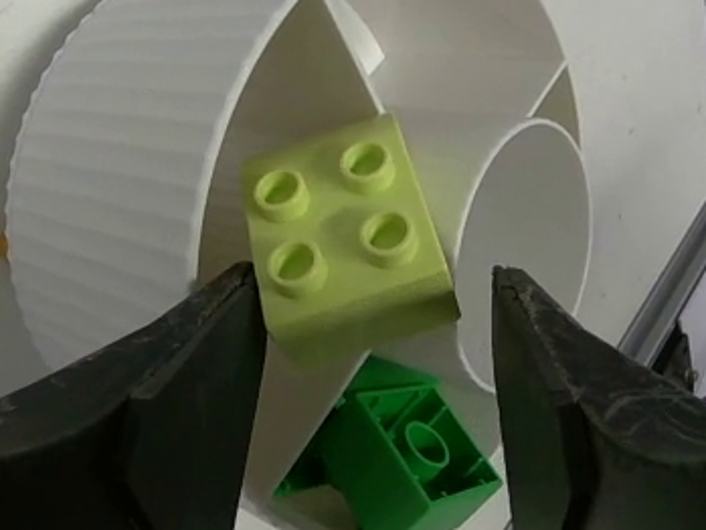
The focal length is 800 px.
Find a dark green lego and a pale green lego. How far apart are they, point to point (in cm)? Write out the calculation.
Dark green lego: at (393, 456), depth ≈ 17.4 cm
Pale green lego: at (346, 235), depth ≈ 13.9 cm
Gap across the image ≈ 5.1 cm
Depth gap = 17.4 − 13.9 = 3.5 cm
Straight-line distance = √(gap across the image² + depth gap²) = √(5.1² + 3.5²) = 6.2 cm
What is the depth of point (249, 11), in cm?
15.0
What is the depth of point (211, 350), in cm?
10.9
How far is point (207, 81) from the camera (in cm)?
14.3
